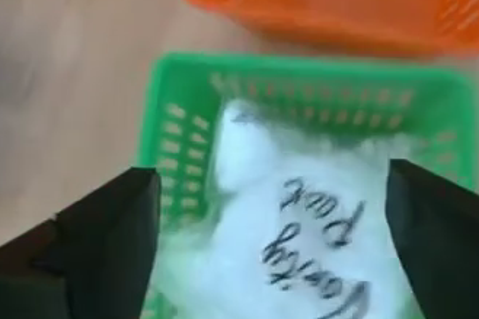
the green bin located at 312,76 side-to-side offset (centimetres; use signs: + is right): 2
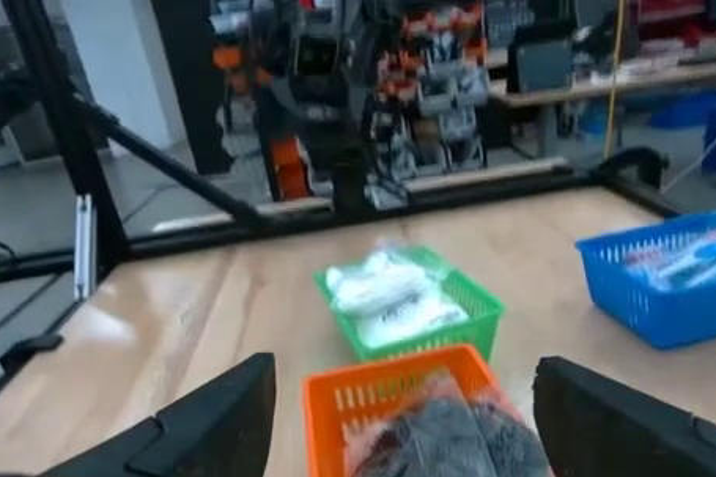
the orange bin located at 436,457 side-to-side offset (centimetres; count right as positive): 3
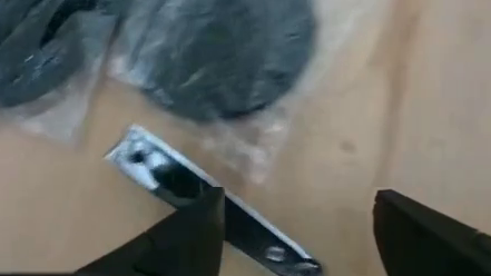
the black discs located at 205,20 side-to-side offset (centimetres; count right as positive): -3
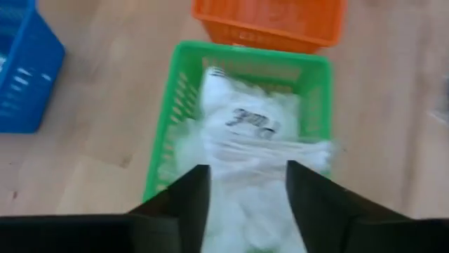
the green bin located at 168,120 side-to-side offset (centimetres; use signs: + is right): -5
